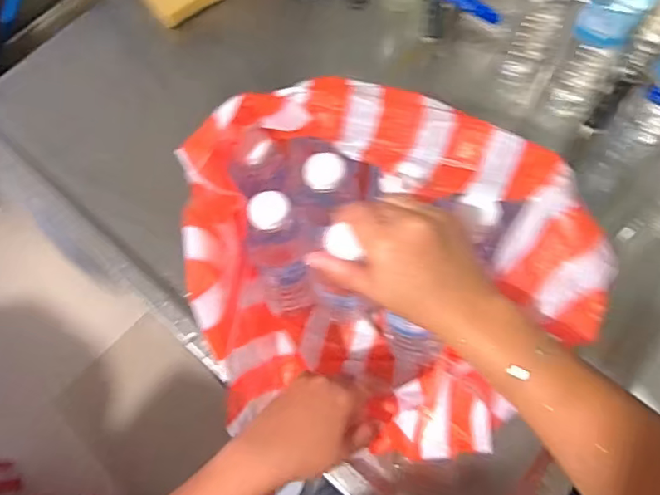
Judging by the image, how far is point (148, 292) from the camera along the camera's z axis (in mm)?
603

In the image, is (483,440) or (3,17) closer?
(483,440)

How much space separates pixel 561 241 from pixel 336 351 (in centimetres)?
27.7

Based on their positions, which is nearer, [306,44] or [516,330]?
[516,330]

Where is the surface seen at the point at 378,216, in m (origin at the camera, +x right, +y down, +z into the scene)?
(0.033, -0.021, 0.360)

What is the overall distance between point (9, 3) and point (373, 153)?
1.162 m

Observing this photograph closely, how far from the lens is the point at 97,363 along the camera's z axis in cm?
145.0

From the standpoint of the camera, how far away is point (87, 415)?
4.637 feet

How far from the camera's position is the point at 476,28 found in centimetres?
75.9

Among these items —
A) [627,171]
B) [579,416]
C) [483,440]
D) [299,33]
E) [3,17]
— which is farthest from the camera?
[3,17]

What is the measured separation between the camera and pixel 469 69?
2.652 ft

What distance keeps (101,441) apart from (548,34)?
1.403m

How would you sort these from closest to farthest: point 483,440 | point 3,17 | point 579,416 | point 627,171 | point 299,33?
point 579,416 < point 483,440 < point 627,171 < point 299,33 < point 3,17

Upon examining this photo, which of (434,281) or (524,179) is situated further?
(524,179)

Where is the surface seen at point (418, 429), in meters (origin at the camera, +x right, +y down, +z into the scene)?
(0.076, 0.157, 0.458)

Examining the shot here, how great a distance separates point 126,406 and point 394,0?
1.240 metres

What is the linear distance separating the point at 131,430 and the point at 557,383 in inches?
54.00

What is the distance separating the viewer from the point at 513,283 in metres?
0.400

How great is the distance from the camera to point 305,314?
0.600 meters

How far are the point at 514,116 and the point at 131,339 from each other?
1.168m

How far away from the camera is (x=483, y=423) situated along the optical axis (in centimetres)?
40.4

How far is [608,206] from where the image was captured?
2.436ft

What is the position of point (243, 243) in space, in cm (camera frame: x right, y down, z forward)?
(-7.4, -0.3, 44.7)
